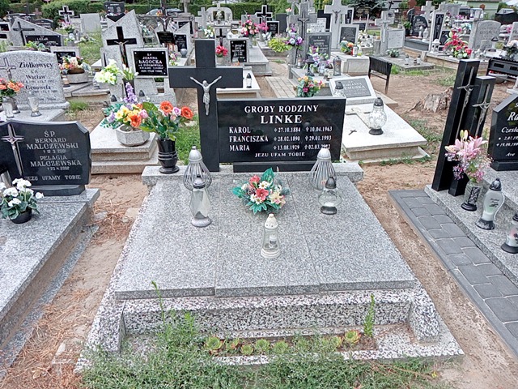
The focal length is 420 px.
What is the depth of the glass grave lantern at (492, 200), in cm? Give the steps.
Opposite edges: (498, 177), (483, 229)
Physical size ≈ 37.8 cm
Size in the image = sqrt((498 - 483)^2 + (229 - 177)^2) = 54 px
Depth = focal length * physical size / size in the image = 420 * 37.8 / 54 = 294.0 cm
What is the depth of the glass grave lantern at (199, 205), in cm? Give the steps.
Opposite edges: (197, 176), (201, 227)
Physical size ≈ 32.7 cm
Size in the image = sqrt((201 - 197)^2 + (227 - 176)^2) = 51 px
Depth = focal length * physical size / size in the image = 420 * 32.7 / 51 = 269.3 cm
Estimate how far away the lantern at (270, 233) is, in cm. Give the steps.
Opposite edges: (270, 213), (270, 258)
Physical size ≈ 25.5 cm
Size in the image = 258 - 213 = 45 px
Depth = focal length * physical size / size in the image = 420 * 25.5 / 45 = 238.0 cm
